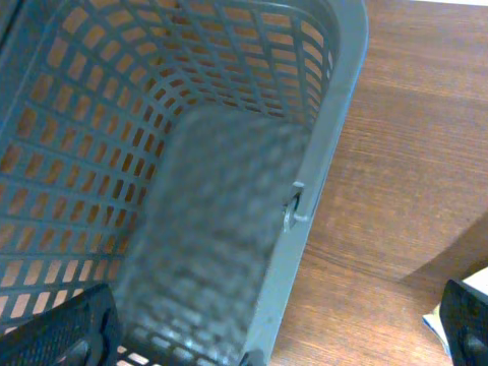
- Relative to my gripper, is the grey basket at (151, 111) on the left or the right?
[1] right
[2] left
- [2]
- tcp to the grey basket along the approach axis, how far
[1] 1775 mm
[2] 1065 mm
[3] 639 mm
[4] 384 mm
- [4]
